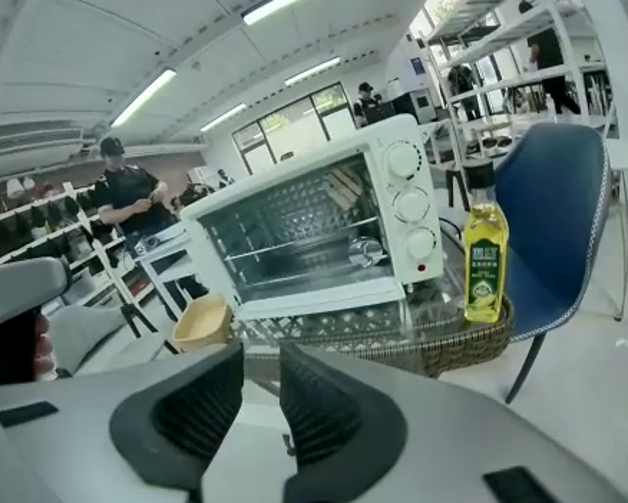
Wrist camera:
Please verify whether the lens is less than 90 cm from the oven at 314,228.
yes
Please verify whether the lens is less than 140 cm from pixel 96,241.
no
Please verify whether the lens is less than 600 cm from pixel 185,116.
yes
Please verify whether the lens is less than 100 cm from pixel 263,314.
yes
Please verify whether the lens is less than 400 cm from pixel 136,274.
yes
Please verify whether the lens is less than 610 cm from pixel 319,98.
yes
